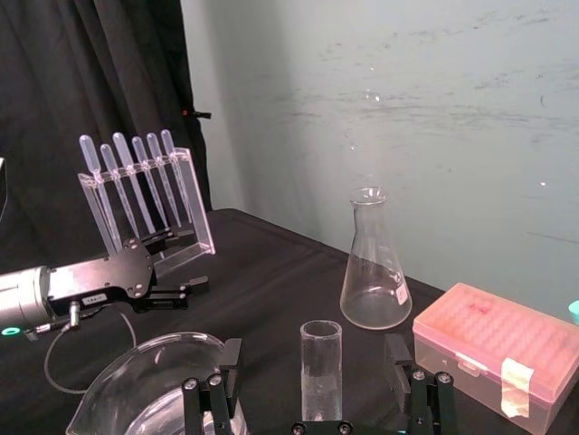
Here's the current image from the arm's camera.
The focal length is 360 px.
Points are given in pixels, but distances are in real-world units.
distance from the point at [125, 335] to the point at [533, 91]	69 centimetres
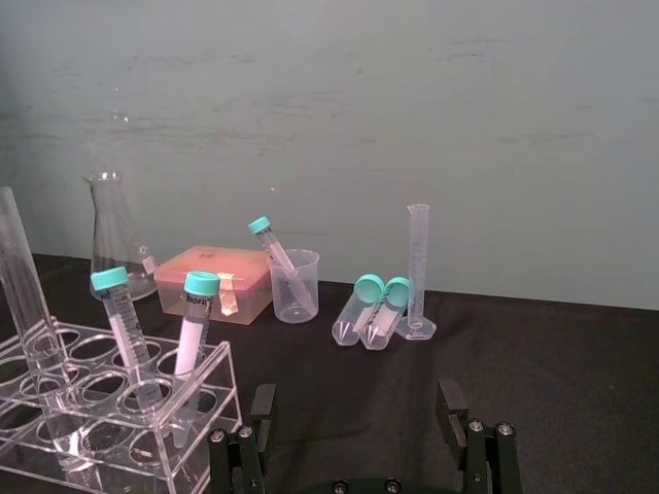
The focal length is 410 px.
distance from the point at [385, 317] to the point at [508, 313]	14 centimetres
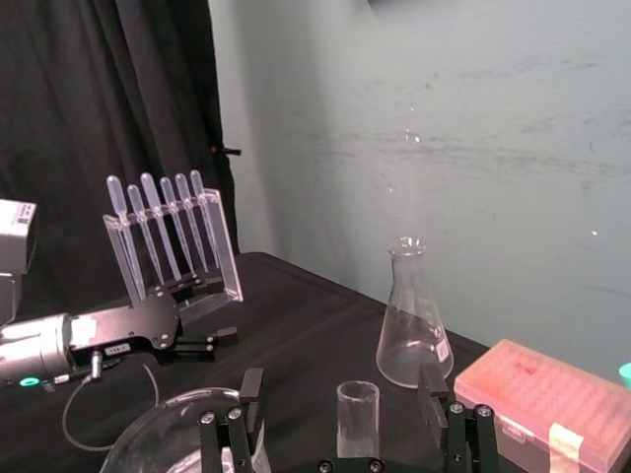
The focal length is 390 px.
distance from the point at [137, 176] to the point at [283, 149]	43 centimetres
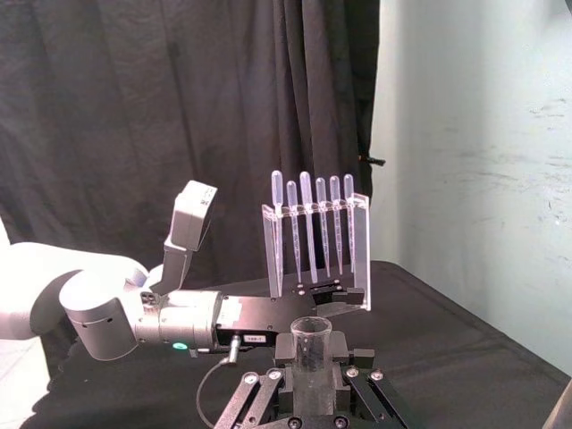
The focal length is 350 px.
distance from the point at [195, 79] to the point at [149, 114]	18 centimetres
